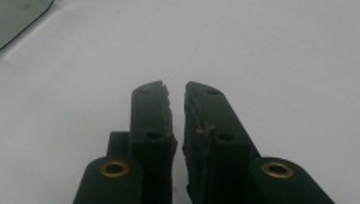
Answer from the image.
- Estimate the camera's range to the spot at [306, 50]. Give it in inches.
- 7.0 in
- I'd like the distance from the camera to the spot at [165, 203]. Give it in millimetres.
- 79 mm
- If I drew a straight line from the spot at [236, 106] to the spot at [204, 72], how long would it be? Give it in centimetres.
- 2.3 cm
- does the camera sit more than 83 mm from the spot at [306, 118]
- yes
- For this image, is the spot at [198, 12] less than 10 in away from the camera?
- yes
